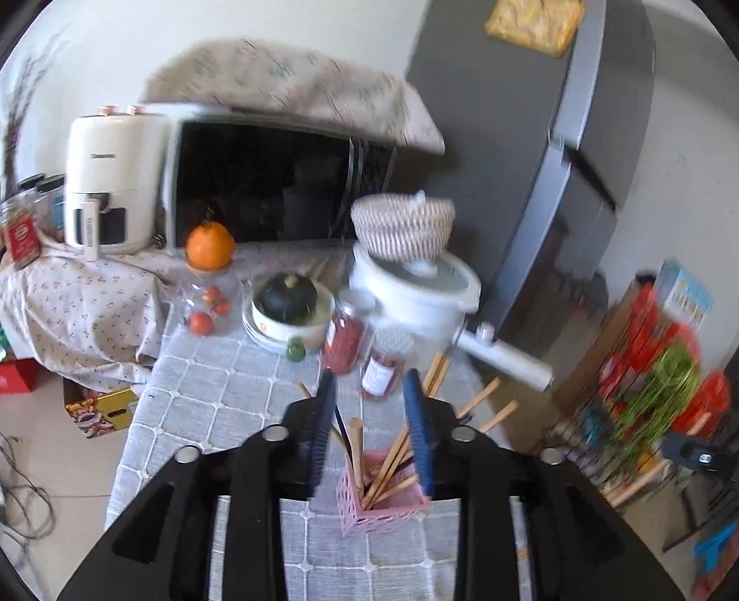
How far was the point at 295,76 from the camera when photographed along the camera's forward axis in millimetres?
383

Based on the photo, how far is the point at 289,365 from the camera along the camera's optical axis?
48.3 centimetres

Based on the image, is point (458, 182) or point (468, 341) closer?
point (468, 341)

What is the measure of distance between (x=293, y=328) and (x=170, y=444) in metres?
0.27

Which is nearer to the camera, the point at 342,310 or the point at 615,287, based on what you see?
the point at 342,310

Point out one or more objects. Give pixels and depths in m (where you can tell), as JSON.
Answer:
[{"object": "dark green squash", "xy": [285, 299], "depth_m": 0.482}, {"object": "pink mesh holder", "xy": [374, 514]}, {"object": "white pot", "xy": [415, 288], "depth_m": 0.441}]

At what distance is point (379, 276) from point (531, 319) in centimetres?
56.0

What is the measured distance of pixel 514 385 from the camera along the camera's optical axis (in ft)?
3.53

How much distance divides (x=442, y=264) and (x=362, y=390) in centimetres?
28.0

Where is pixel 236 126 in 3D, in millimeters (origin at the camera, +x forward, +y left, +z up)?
(405, 228, 297)

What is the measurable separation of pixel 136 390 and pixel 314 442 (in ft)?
2.28

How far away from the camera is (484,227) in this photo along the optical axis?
2.114 feet

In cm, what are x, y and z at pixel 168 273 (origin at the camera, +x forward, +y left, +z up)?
(49.6, 40.6, 5.6)

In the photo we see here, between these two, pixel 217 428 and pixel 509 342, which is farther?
pixel 509 342

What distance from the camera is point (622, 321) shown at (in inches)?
30.66

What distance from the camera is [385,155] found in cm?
59.3

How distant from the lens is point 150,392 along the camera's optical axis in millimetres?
343

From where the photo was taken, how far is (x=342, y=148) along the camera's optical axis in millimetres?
535
